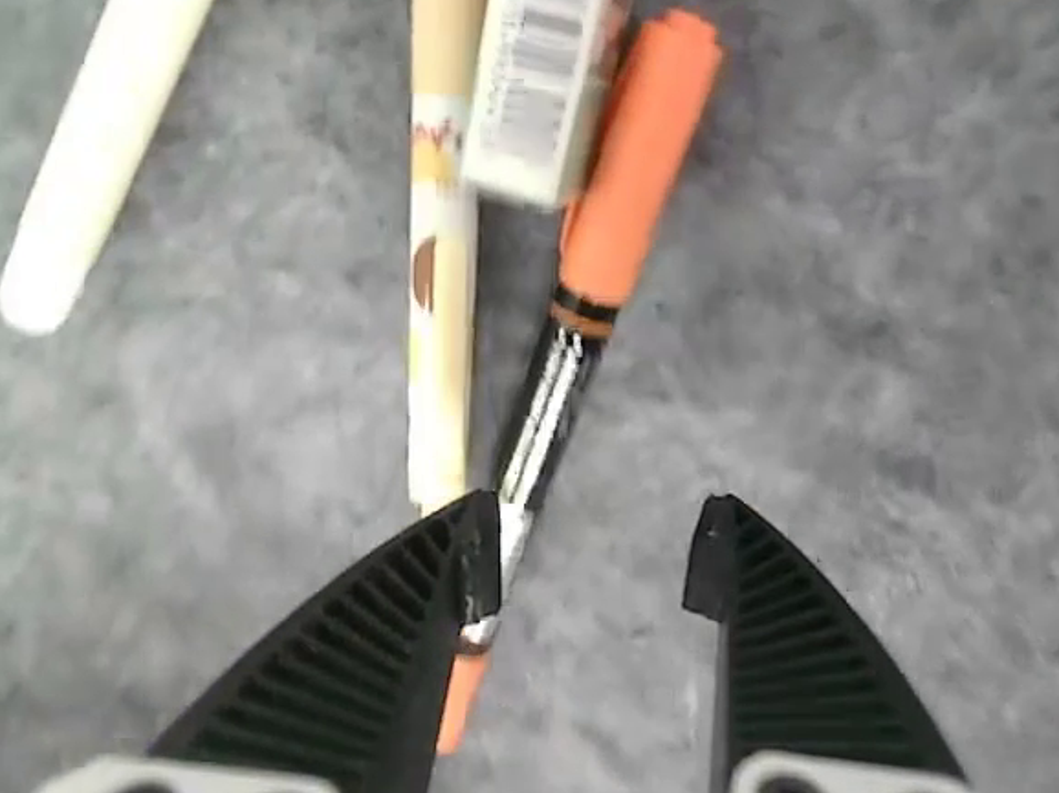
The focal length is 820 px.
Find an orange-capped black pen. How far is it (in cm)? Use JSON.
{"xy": [600, 295], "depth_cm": 13.4}
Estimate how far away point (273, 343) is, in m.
0.153
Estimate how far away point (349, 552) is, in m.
0.166
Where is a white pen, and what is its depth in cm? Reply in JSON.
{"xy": [114, 130], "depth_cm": 13.5}
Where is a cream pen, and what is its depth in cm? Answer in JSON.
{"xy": [447, 222], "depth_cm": 13.4}
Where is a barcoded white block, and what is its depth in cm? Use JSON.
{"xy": [543, 66], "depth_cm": 11.3}
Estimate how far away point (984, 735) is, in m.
0.168
